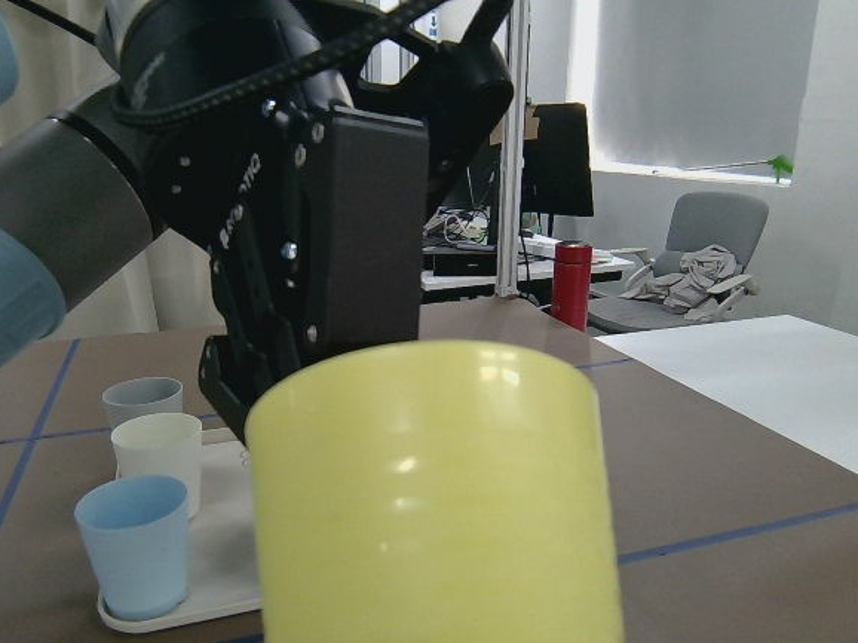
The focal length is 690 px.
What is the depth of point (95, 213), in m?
0.278
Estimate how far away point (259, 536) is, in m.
0.138
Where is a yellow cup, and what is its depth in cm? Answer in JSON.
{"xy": [437, 554], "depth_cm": 11.5}
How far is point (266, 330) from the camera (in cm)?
20.2
